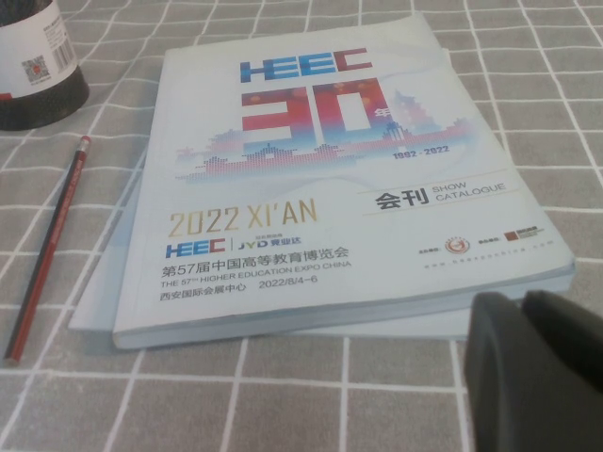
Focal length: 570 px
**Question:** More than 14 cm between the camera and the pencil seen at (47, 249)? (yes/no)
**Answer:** Yes.

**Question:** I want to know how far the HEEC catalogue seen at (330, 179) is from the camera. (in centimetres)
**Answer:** 32.1

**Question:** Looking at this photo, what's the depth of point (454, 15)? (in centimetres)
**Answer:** 49.0

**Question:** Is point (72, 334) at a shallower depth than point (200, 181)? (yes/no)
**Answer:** Yes.

